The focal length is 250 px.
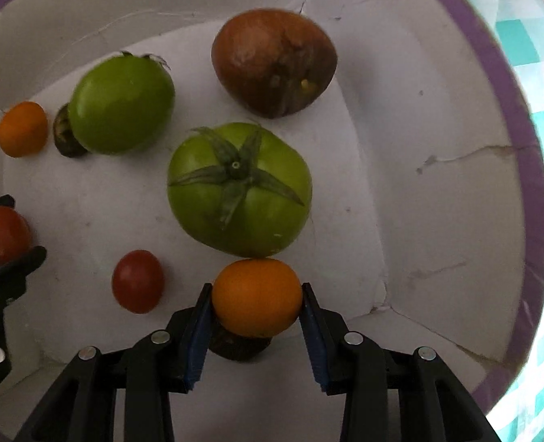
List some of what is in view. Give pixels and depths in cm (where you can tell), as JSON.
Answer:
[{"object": "smooth round orange", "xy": [257, 297], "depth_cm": 9.4}, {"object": "teal-checked cloth", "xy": [539, 82]}, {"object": "box", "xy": [515, 122]}]

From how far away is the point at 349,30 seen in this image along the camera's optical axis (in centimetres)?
11.9

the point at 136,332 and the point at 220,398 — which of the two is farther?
the point at 136,332

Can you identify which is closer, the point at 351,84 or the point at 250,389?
the point at 250,389

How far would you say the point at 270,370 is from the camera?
4.72 inches

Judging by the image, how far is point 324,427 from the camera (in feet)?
0.242

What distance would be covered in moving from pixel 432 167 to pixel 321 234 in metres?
0.076

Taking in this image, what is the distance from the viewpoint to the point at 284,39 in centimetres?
8.9

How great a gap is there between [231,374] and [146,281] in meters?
0.071

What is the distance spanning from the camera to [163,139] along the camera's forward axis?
0.455ft

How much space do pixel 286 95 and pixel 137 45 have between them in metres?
0.134

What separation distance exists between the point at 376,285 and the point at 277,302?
9.0 centimetres

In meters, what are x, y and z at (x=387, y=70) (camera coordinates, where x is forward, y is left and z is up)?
(0.108, -0.064, 0.082)

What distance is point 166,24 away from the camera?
13.1 cm

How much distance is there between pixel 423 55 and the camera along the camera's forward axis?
0.081m

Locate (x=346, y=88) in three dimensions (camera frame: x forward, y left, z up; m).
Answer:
(0.148, -0.051, 0.090)

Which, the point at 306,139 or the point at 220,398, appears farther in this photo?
the point at 306,139

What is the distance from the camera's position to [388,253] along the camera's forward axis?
0.149 meters
